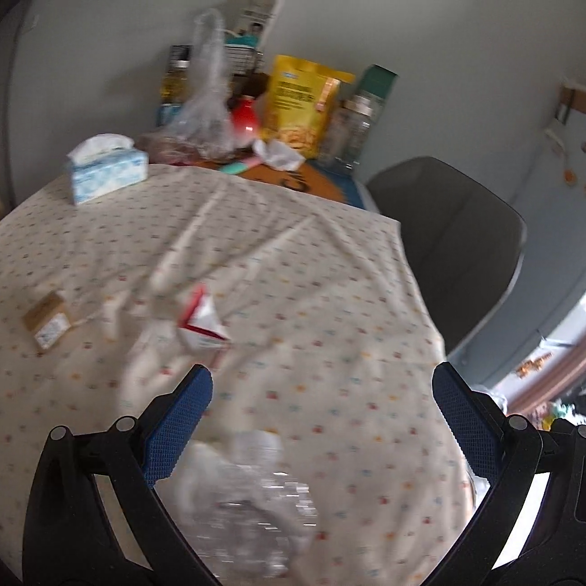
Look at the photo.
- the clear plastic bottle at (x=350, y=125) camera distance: 656 mm.
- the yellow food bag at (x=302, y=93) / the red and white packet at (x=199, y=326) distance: 644 mm.
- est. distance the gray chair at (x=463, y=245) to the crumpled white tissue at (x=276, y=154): 528 mm.
